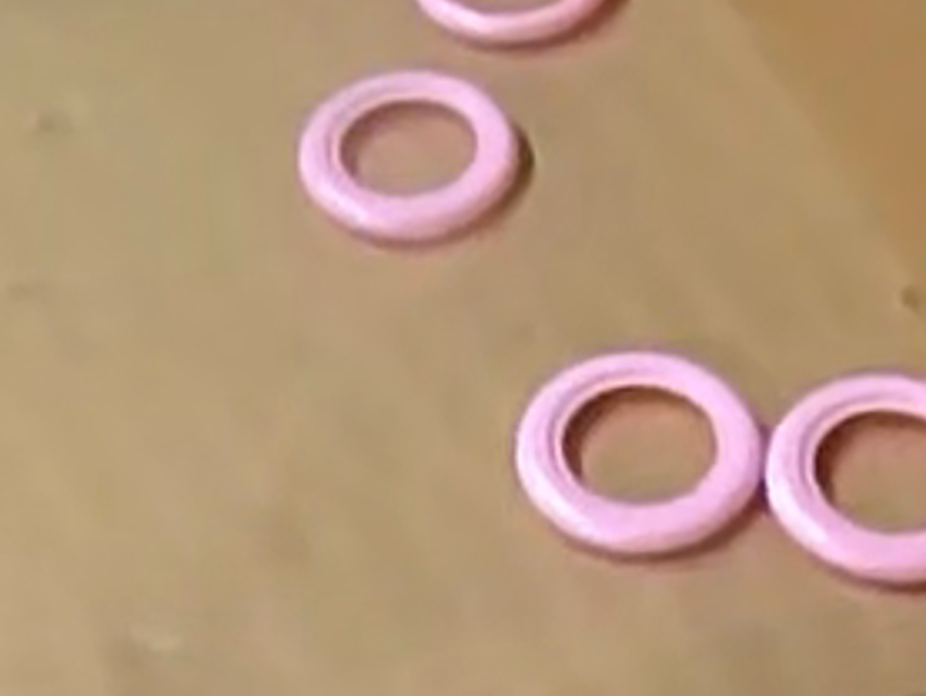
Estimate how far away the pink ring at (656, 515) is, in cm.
38.0
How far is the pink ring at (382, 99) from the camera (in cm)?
42.0
